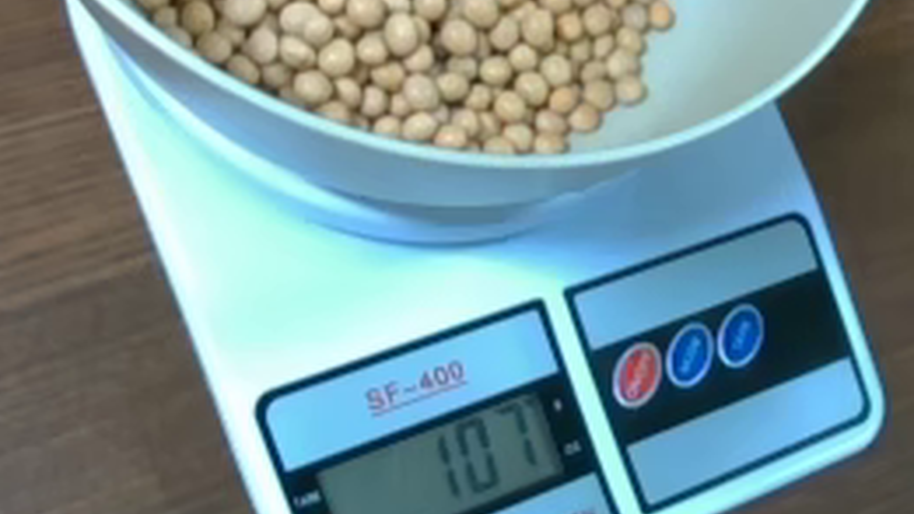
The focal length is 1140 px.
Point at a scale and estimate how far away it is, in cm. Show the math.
Location: (523, 386)
Opposite edges: (195, 342), (780, 120)
Span in the image = sqrt((780 - 195)**2 + (342 - 120)**2) = 626 px
Real span ~ 15.0 cm
Depth = focal length * real span / span in the image = 1140 * 15.0 / 626 = 27.3 cm
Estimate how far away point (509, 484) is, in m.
0.26
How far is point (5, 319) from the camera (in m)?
0.24
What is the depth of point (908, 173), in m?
0.32
